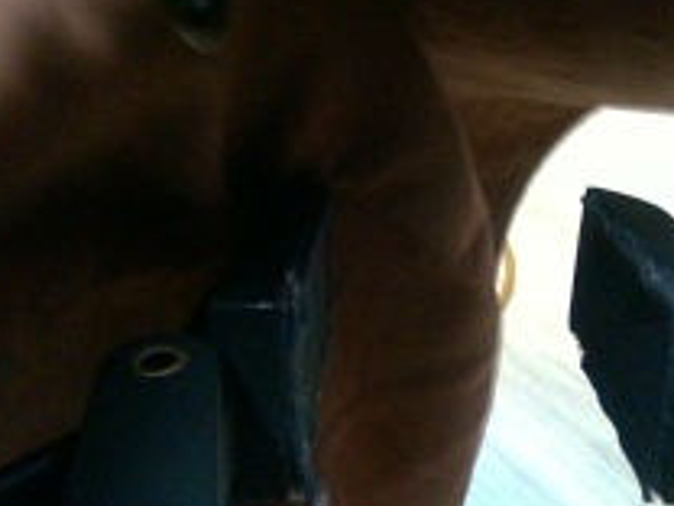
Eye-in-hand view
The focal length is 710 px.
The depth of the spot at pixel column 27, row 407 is 99 millimeters.
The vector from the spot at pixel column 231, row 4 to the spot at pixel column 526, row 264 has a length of 355 millimeters.
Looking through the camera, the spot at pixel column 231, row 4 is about 98 millimeters away.
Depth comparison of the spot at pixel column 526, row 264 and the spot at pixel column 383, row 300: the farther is the spot at pixel column 526, row 264.
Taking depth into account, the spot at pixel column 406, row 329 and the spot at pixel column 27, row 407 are 64 millimeters apart.
